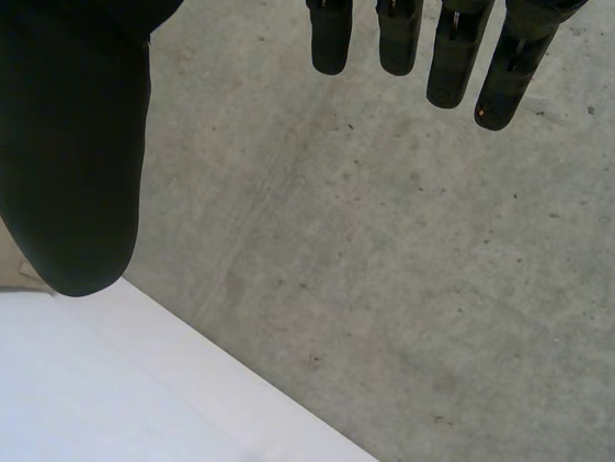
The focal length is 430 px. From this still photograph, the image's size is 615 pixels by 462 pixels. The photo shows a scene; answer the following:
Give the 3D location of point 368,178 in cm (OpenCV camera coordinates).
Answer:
(9.5, -8.2, 67.0)

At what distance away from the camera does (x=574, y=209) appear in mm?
589

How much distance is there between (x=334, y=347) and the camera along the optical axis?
2.240 feet

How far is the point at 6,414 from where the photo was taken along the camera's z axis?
0.40 metres

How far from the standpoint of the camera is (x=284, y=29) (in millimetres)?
711

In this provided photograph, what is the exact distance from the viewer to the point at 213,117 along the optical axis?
0.75 metres

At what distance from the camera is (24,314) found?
544mm

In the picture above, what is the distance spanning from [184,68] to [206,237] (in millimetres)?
303

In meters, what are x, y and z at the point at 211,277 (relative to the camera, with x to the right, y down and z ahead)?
(-0.165, 0.079, 0.745)

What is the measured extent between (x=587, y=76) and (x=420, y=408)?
532 millimetres

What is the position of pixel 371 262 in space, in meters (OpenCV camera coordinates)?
(0.098, 0.049, 0.668)

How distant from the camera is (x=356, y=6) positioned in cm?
67.6

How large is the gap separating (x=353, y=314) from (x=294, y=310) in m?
0.10

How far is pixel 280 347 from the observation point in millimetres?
709

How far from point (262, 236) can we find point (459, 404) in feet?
1.30

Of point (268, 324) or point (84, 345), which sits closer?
point (84, 345)

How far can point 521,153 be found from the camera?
0.61 meters

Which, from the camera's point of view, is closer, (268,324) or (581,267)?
(581,267)

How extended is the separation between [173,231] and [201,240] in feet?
0.19

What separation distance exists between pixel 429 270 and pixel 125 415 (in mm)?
440

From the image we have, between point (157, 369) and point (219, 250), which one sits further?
point (219, 250)
